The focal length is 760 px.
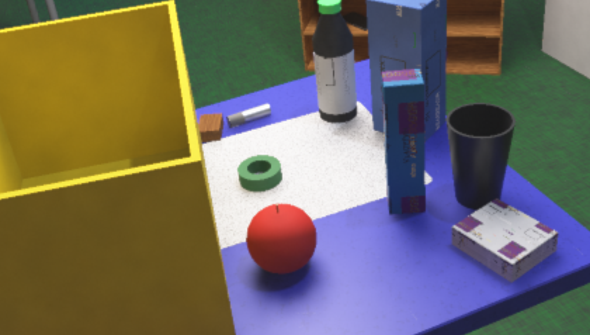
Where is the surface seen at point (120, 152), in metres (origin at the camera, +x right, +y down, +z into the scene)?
(-0.245, -0.021, 1.066)

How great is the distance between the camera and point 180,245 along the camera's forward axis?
2.312ft

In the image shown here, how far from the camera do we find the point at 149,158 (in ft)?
3.51

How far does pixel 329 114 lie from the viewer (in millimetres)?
1098

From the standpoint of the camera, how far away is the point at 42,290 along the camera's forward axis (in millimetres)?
702

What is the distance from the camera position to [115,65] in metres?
0.99

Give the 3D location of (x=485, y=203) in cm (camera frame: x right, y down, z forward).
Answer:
(22.4, 4.2, 90.5)

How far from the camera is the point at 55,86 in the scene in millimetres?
993

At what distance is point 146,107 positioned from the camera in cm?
103.6

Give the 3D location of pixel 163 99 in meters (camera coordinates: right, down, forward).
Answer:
(-0.179, -0.093, 1.034)

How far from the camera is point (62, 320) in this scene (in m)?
0.73

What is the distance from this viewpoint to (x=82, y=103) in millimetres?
1014
